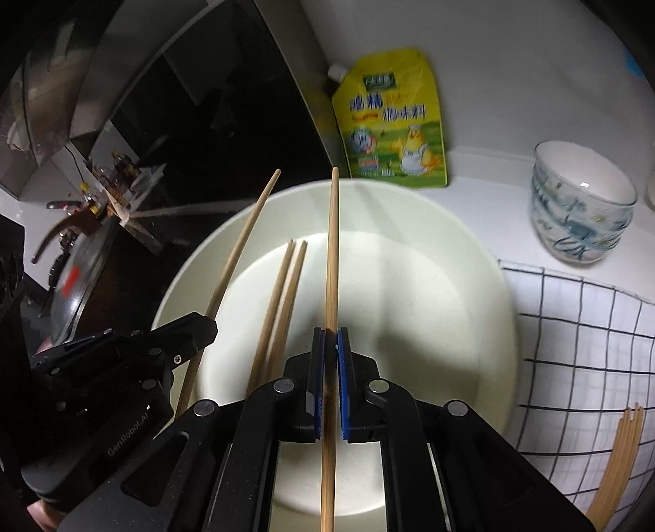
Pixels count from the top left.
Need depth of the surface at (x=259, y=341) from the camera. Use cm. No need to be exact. 21 centimeters
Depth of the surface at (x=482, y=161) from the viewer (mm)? 244 millimeters
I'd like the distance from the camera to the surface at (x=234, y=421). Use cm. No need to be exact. 7 centimeters
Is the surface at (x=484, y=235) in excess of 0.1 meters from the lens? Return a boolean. true
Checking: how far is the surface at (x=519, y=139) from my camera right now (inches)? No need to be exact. 8 inches
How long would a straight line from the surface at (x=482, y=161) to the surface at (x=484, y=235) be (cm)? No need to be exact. 10 centimeters
